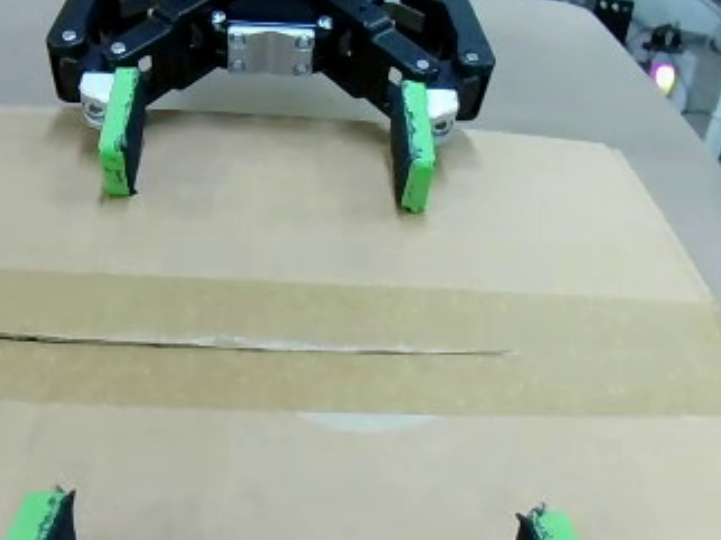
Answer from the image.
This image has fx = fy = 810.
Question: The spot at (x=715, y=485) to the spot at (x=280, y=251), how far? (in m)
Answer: 0.131 metres.

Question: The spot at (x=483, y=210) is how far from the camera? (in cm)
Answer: 26.0 centimetres.

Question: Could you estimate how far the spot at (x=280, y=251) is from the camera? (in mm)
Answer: 228 millimetres.

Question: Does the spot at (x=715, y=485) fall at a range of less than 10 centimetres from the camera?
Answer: No.

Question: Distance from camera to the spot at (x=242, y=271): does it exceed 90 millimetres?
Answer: Yes.

